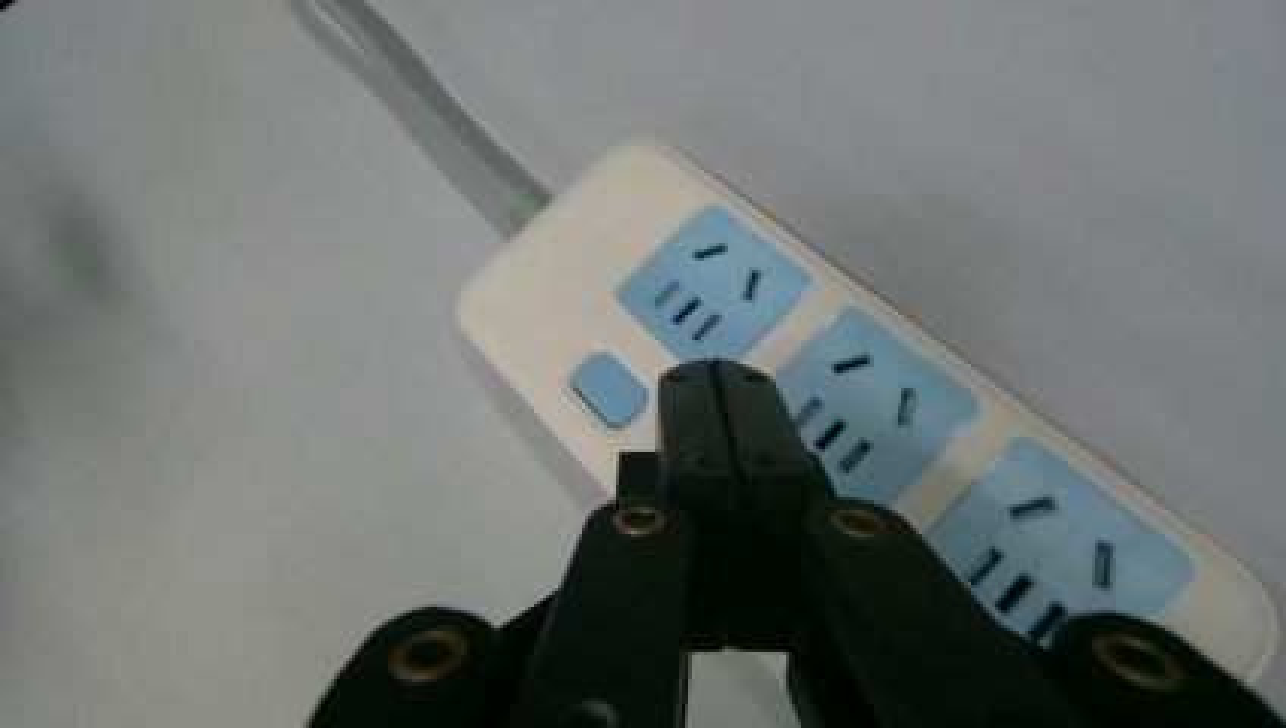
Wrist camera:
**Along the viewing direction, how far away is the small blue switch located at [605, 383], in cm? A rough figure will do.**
about 15 cm

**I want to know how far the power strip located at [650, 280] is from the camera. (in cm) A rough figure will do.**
about 15 cm

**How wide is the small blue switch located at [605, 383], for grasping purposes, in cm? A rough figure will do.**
about 1 cm

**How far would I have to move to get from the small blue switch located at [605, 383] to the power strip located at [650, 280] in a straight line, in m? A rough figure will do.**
about 0.03 m

